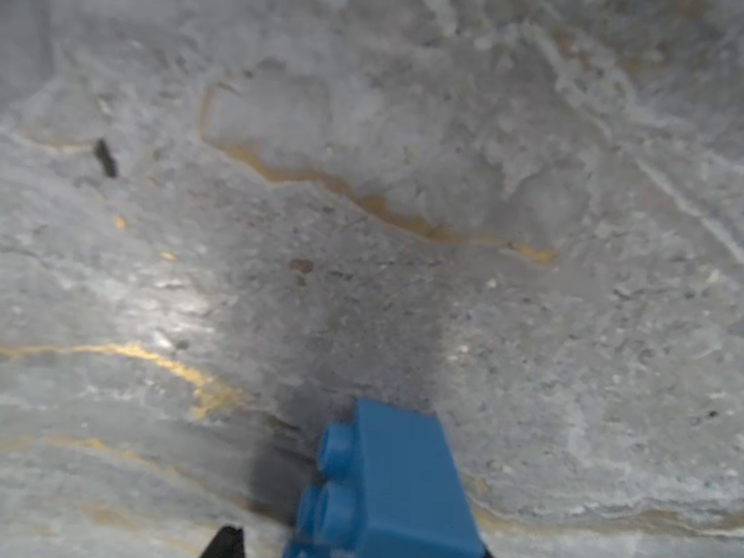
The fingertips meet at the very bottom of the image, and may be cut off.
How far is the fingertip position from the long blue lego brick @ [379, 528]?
32 millimeters
